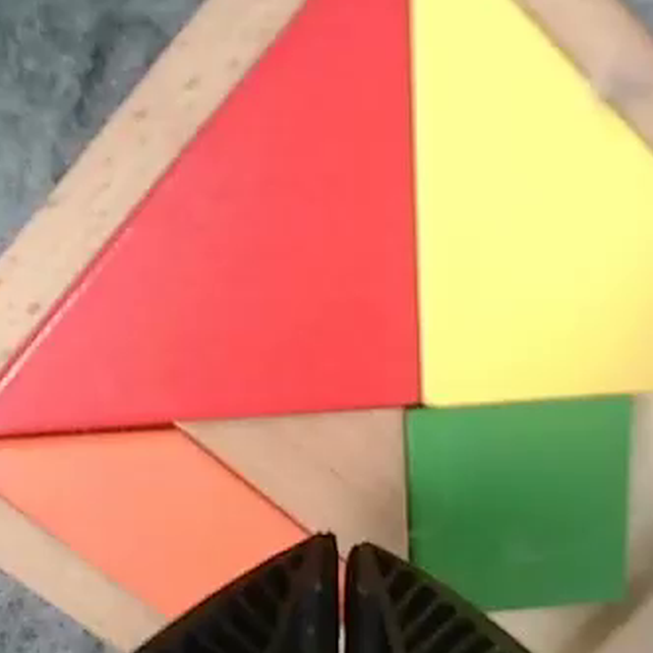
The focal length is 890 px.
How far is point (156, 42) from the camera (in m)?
0.131
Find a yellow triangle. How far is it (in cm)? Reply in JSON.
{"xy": [579, 276], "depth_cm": 13.5}
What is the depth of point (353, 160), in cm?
12.8
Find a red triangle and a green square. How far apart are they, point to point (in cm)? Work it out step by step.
Red triangle: at (252, 292), depth ≈ 13.2 cm
Green square: at (518, 488), depth ≈ 14.3 cm
Offset across the image ≈ 5.1 cm
Depth offset = 14.3 − 13.2 = 1.1 cm
Total distance = √(offset across the image² + depth offset²) = √(5.1² + 1.1²) = 5.2 cm
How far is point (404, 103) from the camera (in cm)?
12.7
